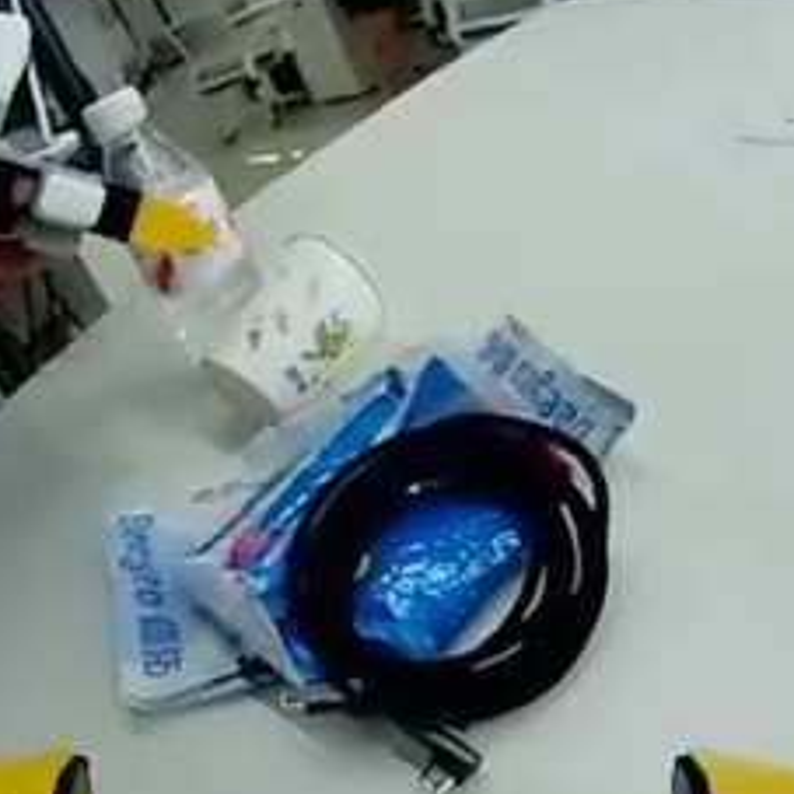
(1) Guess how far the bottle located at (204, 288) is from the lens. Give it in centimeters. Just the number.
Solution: 38.5
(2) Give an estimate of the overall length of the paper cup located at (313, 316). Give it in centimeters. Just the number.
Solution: 9.1
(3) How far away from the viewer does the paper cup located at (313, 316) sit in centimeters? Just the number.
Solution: 34.4
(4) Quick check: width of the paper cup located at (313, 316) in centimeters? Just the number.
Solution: 5.5
